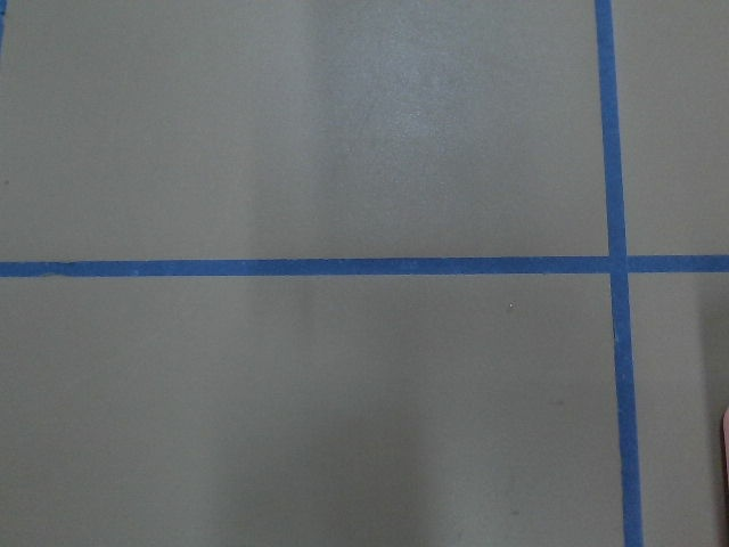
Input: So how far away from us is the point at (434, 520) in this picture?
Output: 29.0 cm from the camera.
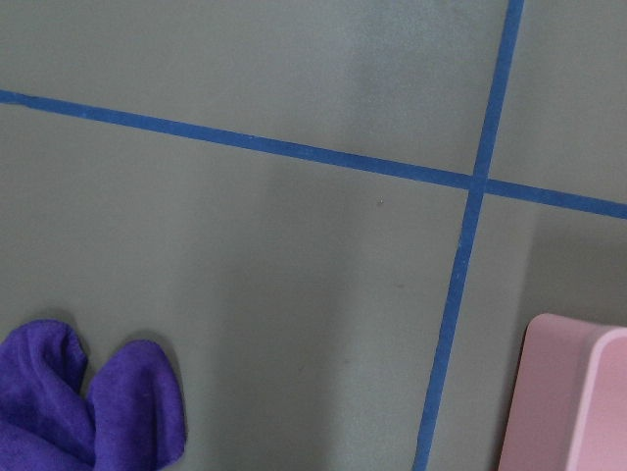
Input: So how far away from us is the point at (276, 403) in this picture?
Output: 31.9 cm from the camera.
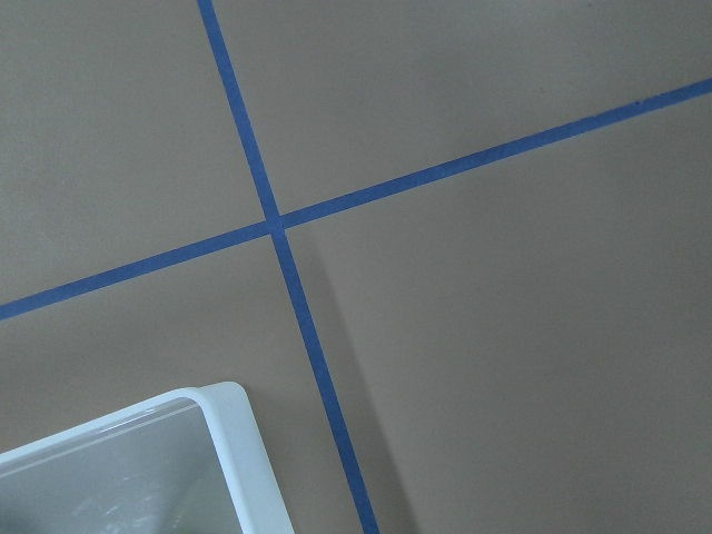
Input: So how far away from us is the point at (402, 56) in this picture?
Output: 35.8 cm from the camera.
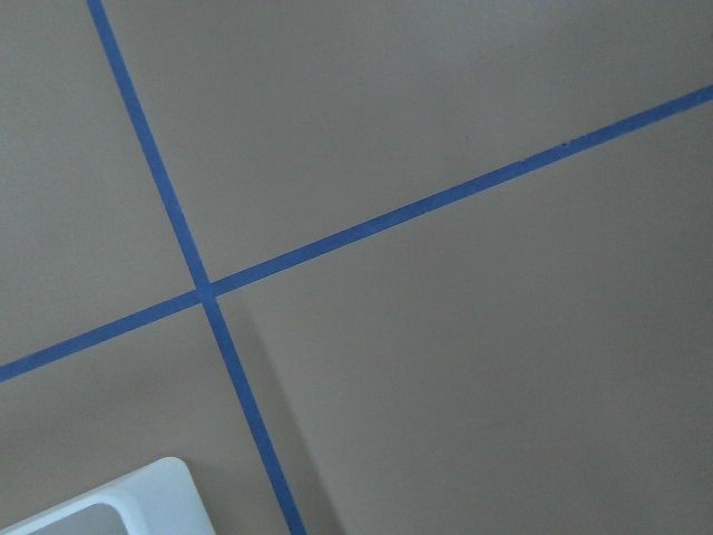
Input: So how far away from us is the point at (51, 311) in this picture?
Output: 34.4 cm from the camera.
